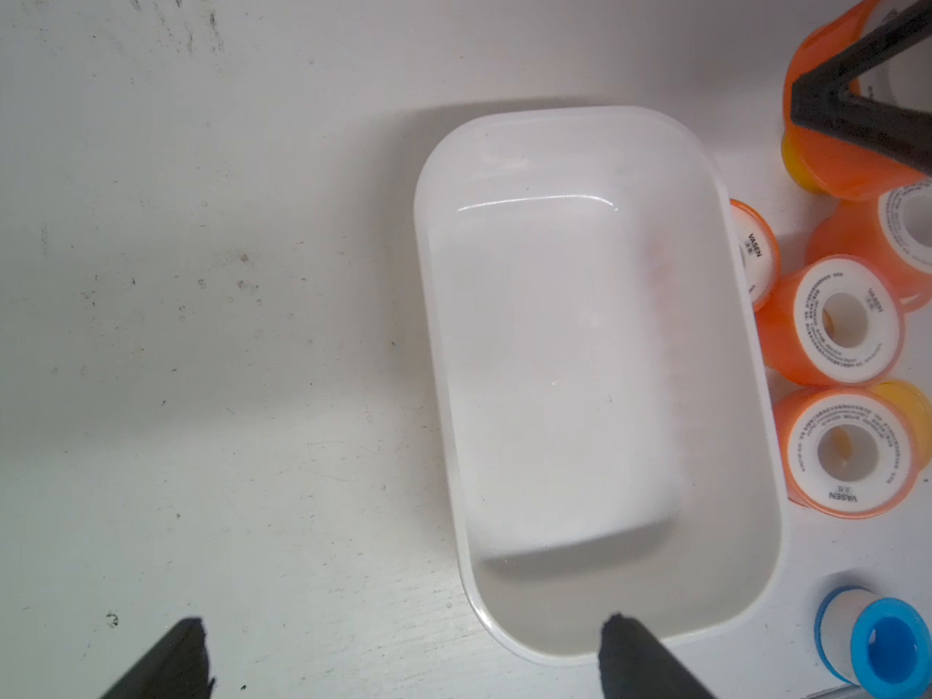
Input: How far apart sideways are the gripper tips and the orange sealing tape spool located at x=828, y=320, and in what direction (cm)?
Output: 25.1 cm to the right
Input: What's the approach distance from the fingertips to the orange sealing tape spool located at x=828, y=320 (cm)?
Output: Approximately 21.6 cm
